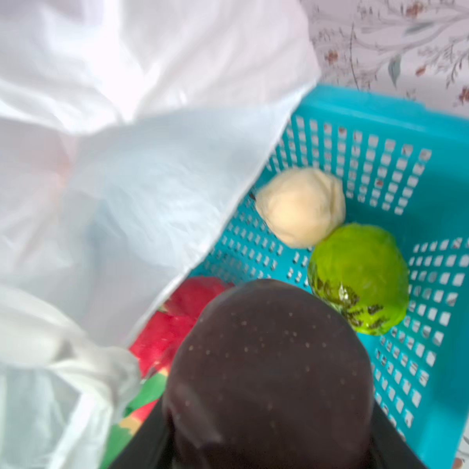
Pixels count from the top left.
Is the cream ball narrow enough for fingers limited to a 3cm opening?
no

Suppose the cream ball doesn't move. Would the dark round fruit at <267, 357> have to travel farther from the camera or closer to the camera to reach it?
farther

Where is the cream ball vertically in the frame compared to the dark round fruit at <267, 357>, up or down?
up

